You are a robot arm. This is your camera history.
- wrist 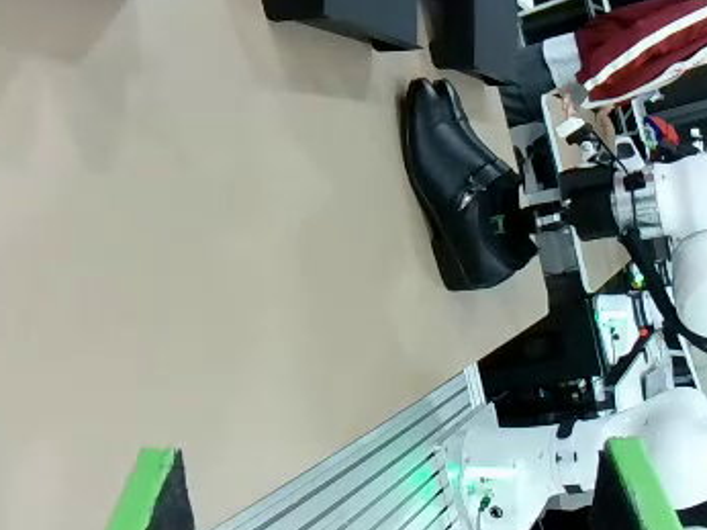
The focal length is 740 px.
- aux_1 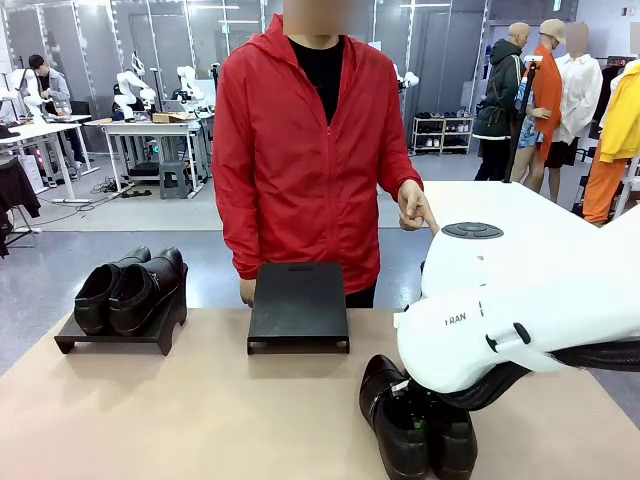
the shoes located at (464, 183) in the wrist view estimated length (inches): 10.5
